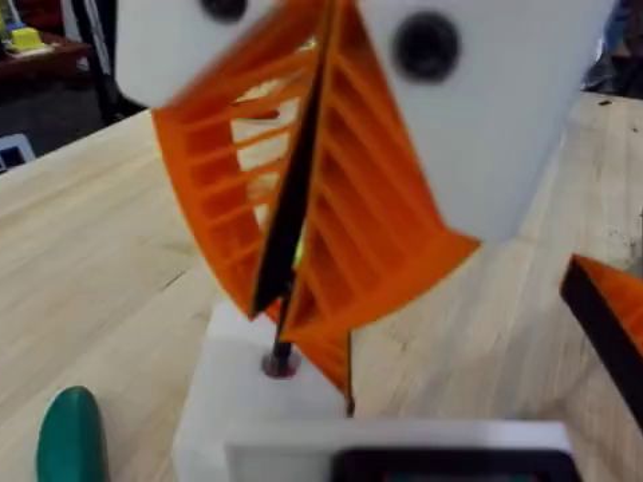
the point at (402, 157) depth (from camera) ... 4.2 in
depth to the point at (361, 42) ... 4.1 in
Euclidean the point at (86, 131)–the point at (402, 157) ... 126.6 in
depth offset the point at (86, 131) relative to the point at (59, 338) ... 100.3 in
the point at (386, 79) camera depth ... 4.1 in
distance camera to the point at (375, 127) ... 4.3 in
